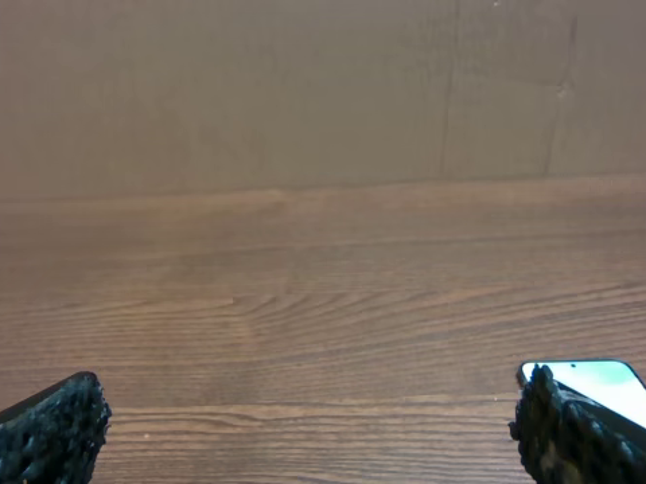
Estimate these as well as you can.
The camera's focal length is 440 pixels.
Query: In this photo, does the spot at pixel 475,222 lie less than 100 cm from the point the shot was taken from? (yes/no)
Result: yes
